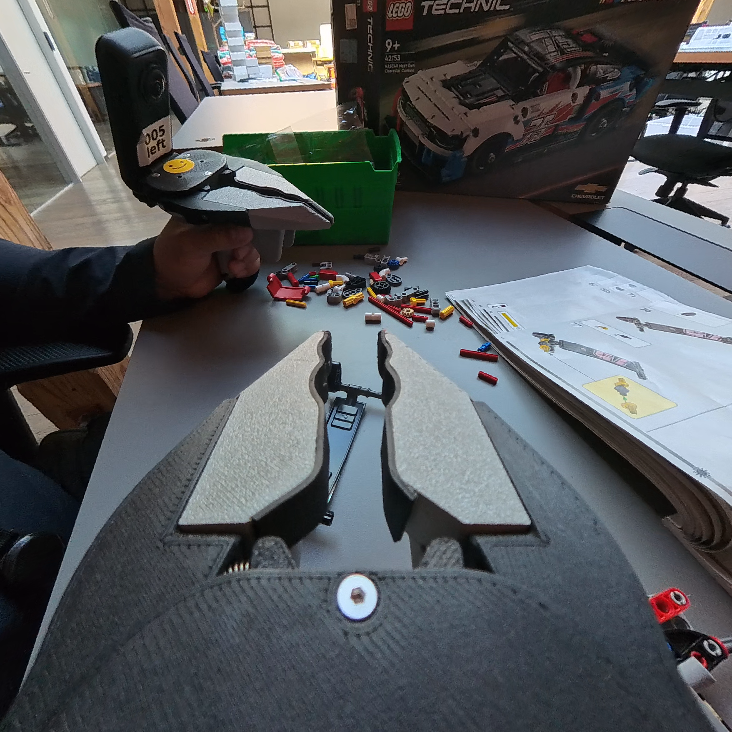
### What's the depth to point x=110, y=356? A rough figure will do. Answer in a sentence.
Relative to the camera, point x=110, y=356 sits at a depth of 13 inches.

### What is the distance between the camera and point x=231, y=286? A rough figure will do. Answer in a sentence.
The camera sees point x=231, y=286 at a depth of 15 inches.

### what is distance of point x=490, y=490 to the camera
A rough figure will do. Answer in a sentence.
The depth at point x=490, y=490 is 3 inches.

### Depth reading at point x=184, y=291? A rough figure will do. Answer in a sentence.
Relative to the camera, point x=184, y=291 sits at a depth of 13 inches.

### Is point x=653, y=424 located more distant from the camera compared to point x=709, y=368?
no

